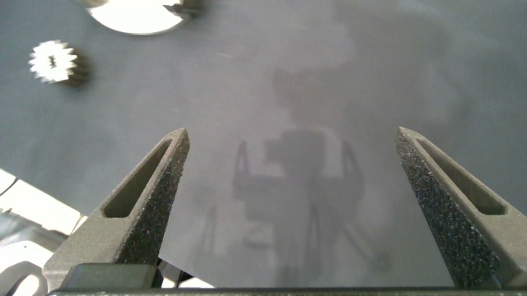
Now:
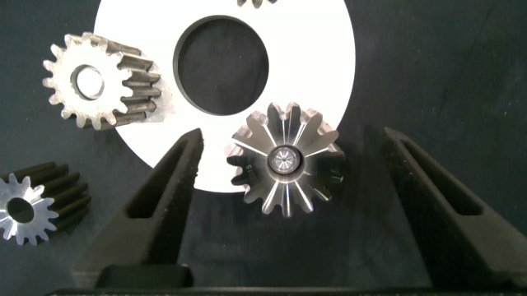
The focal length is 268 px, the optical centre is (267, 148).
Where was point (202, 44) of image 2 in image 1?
out of view
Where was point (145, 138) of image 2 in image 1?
[109, 17]
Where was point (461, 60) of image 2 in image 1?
out of view
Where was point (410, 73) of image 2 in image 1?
out of view
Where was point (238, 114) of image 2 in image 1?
out of view
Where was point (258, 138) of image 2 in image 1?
out of view
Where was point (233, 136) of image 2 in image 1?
out of view
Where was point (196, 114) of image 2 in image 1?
out of view
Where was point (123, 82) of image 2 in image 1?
out of view
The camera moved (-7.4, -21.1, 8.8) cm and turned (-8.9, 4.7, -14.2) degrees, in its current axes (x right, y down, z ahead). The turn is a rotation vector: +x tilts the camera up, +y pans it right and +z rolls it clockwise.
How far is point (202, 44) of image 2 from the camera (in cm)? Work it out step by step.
Match in image 1: out of view, so can't triangulate
Depth by eye ≈ 14.3 cm
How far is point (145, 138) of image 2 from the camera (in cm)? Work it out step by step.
Match in image 1: (109, 17)
Lens distortion: small
Without the rotation = (109, 17) rotated by (8.9, -4.7, 14.2) degrees = (108, -93)
Shift in y = -93 - 138 = -231 px
Pixels from centre = -93 - 148 = -241 px
Depth = (focal length · move down - pixels from centre · move ahead) / shift = (268 · (-21.1) - (-241) · 8.8) / (-231) = (-5654.8 - (-2120.8)) / (-231) = -3534 / (-231) = 15.3 cm
